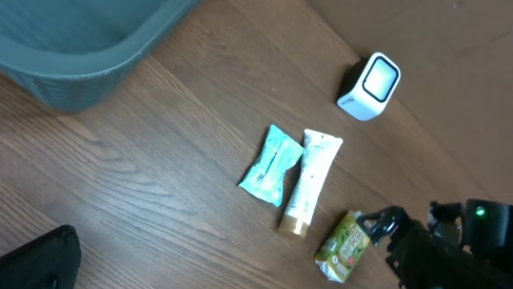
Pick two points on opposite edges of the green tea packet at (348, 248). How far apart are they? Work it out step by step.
True size ≈ 6.5 cm
Edge pixels: (330, 236), (359, 256)
Apparent size = √((359 − 330)² + (256 − 236)²) = 35 px
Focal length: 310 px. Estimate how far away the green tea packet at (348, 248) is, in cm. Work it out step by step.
Distance = focal length × true size / apparent size = 310 × 6.5 / 35 = 57.6 cm
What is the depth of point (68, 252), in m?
0.09
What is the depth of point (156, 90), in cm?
50.4
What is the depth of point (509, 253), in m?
0.34
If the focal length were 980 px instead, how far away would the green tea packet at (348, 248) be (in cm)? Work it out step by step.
Distance = focal length × true size / apparent size = 980 × 6.5 / 35 = 182.0 cm
